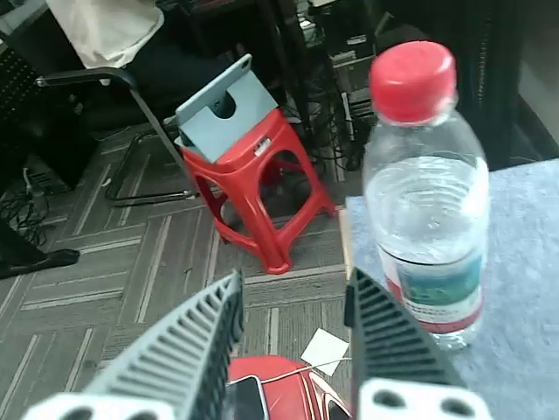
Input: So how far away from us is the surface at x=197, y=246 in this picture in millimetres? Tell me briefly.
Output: Approximately 1473 mm.
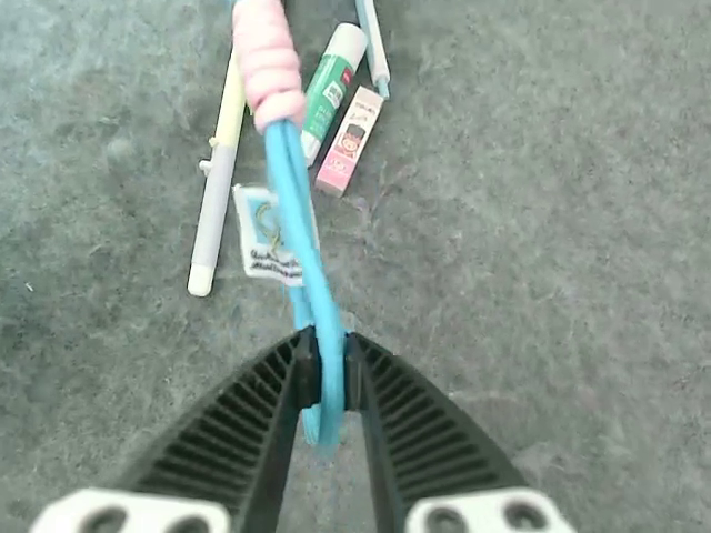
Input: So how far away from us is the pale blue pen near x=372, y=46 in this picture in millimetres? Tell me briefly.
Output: Approximately 288 mm.
